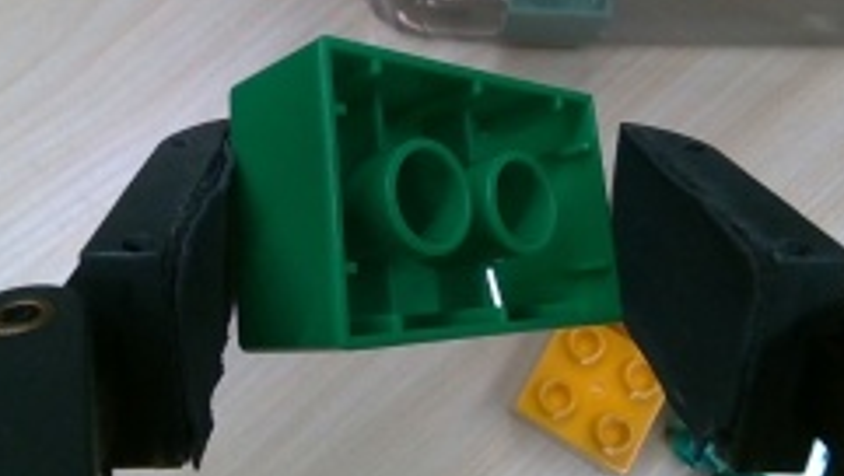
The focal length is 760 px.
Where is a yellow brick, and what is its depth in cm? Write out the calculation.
Pixel: (593, 393)
Endpoints: (540, 357), (654, 419)
Size in pixels = √((654 - 540)² + (419 - 357)²) = 130 px
Physical size ≈ 3.2 cm
Depth = focal length · physical size / size in pixels = 760 · 3.2 / 130 = 18.7 cm
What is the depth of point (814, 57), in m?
0.250
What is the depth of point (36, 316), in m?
0.069
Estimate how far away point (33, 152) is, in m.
0.259
